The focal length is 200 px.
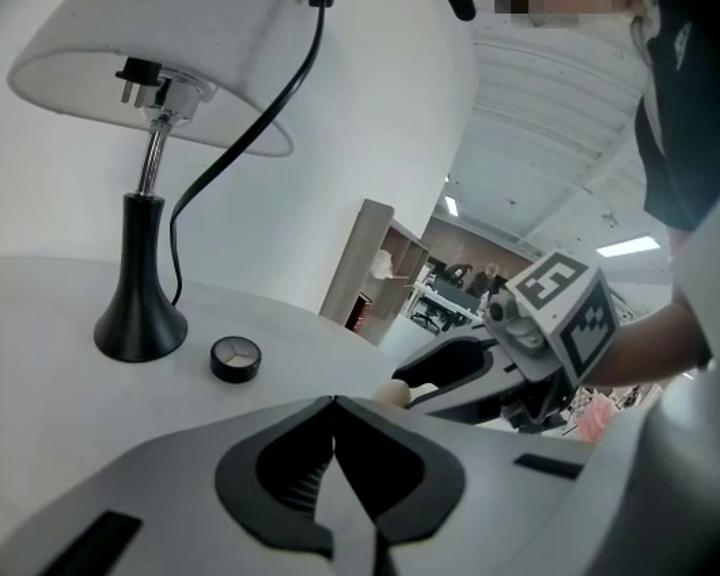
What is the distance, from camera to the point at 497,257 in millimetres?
3774

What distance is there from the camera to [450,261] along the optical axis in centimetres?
409.9

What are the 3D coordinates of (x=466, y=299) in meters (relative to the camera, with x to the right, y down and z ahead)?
(1.670, 0.168, 3.079)

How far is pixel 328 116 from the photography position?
456 mm

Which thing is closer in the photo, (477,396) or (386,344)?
(477,396)

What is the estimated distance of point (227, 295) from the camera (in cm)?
27.6

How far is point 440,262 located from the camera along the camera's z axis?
4.180 metres

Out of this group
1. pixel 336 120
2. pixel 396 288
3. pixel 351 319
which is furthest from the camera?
pixel 396 288

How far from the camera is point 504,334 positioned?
162 mm

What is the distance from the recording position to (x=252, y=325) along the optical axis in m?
0.243

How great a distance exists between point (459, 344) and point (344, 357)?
149mm

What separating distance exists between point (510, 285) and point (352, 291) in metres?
0.676

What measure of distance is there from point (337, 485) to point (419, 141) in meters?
1.214

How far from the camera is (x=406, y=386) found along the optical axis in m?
0.175

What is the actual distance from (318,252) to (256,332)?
0.503m

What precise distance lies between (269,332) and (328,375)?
0.317 ft

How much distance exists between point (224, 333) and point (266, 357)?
0.197 feet

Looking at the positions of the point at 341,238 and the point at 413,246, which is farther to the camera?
the point at 413,246

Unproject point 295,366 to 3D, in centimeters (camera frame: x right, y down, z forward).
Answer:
(-7.2, 8.9, 21.5)

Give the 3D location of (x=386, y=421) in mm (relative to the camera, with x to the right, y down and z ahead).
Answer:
(12, 55, 76)

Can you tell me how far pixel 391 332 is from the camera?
1.345 metres

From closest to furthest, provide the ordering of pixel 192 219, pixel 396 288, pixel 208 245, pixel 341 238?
pixel 192 219 → pixel 208 245 → pixel 341 238 → pixel 396 288

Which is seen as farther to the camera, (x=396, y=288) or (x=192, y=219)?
(x=396, y=288)
